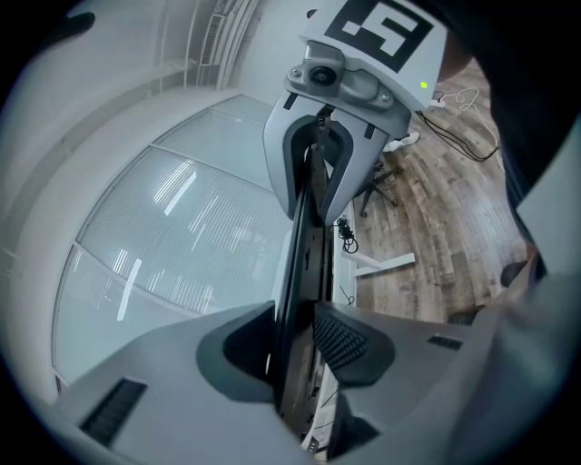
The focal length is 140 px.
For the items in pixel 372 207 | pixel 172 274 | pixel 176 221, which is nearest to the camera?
pixel 172 274

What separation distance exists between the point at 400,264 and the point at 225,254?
3.841 ft

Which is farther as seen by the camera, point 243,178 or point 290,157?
point 243,178

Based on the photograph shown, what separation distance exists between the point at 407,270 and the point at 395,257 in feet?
0.468

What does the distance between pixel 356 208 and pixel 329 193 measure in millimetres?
1602

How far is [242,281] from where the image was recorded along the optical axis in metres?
0.805

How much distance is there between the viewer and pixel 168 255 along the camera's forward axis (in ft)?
2.150

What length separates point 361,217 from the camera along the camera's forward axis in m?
1.383

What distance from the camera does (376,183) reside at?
1.186m

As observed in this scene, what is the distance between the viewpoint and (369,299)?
95.5cm

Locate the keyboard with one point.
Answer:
[306,264]

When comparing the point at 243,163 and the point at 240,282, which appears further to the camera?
the point at 243,163

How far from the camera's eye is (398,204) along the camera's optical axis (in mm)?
1003

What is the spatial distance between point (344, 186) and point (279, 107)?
0.091 metres

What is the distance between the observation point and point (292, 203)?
126 millimetres

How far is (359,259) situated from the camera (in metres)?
0.856

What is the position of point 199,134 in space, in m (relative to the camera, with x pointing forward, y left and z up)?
(1.032, 0.905, 0.984)

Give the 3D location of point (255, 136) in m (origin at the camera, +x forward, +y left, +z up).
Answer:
(1.347, 0.400, 1.112)
